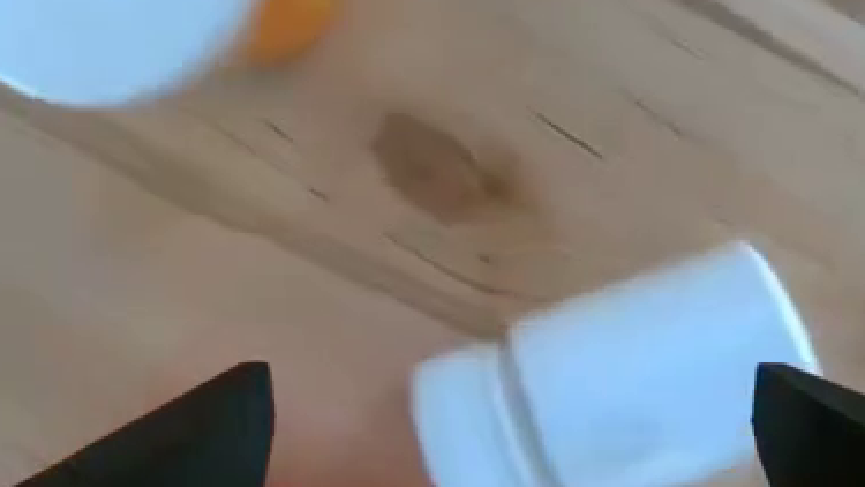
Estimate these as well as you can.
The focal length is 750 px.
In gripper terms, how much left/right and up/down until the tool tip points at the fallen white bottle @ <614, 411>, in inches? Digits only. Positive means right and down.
+0.7, +0.6
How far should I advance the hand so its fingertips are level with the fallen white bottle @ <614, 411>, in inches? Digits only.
0.8
